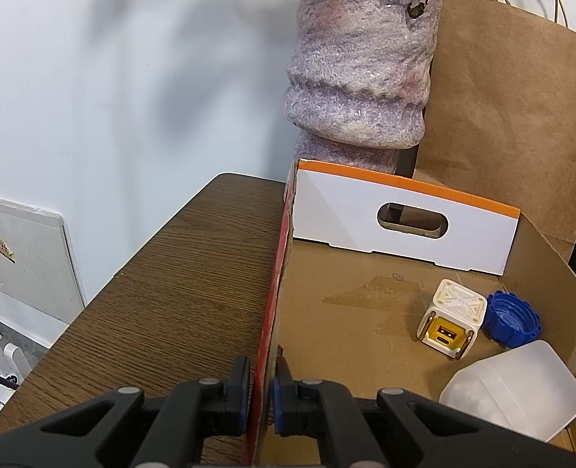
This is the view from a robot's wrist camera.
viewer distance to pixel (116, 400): 7.6 centimeters
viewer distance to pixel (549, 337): 23.5 centimeters
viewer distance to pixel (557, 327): 22.8 centimeters
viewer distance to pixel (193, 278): 27.7 centimeters
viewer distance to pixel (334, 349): 23.2 centimeters
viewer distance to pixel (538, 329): 23.8 centimeters
